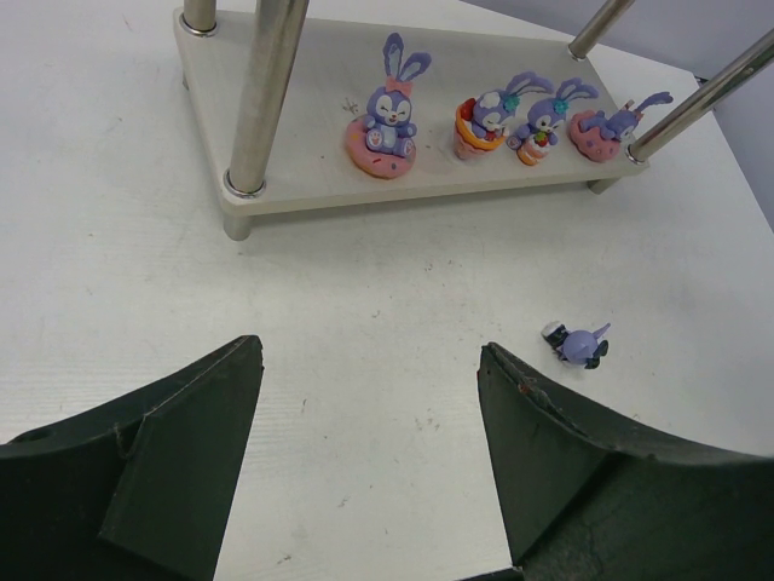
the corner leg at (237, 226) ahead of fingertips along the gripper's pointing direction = 19.9 centimeters
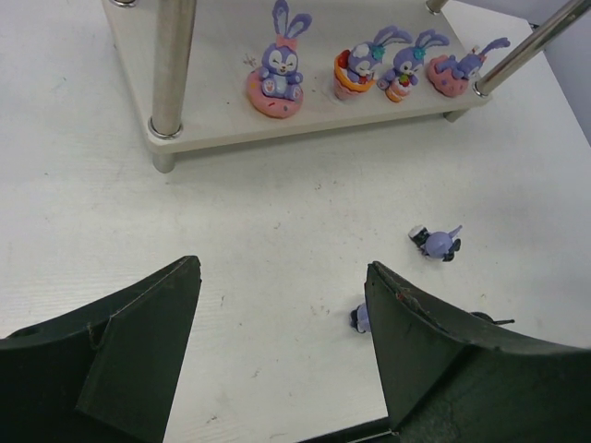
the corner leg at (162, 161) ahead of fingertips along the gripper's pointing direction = 19.6 centimeters
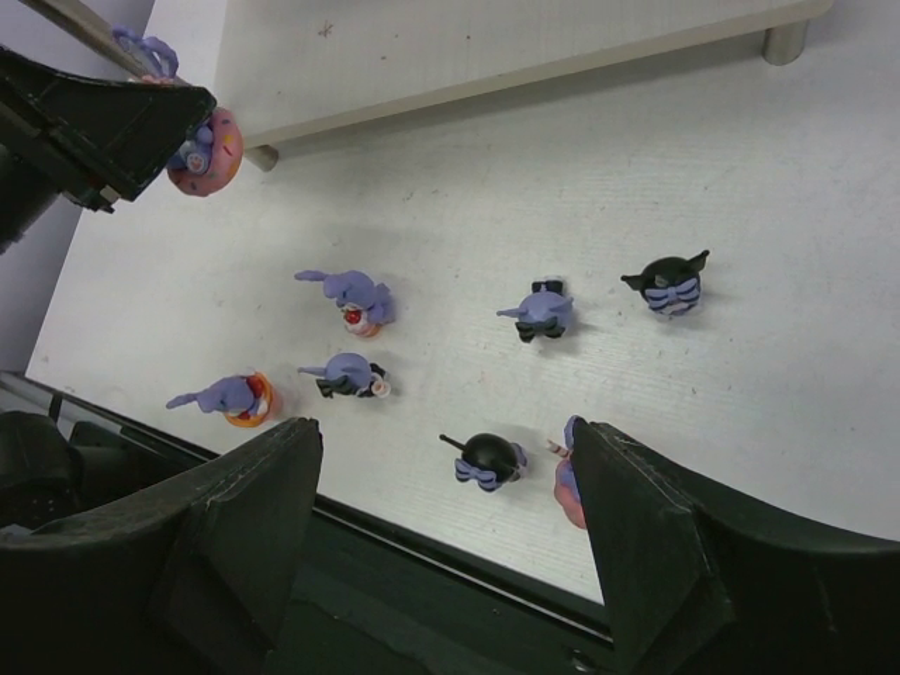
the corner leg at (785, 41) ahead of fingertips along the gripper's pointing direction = 29.7 centimeters
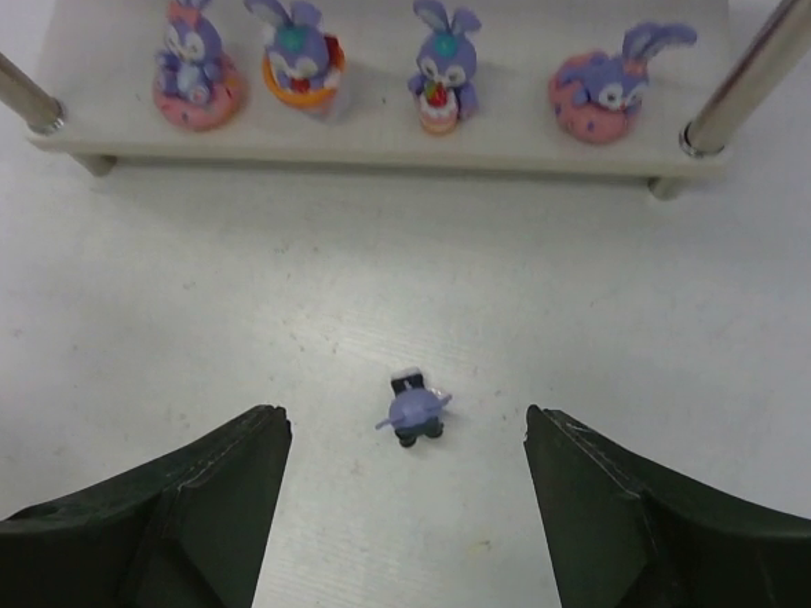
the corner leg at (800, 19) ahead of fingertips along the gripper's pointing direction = 18.0 centimeters
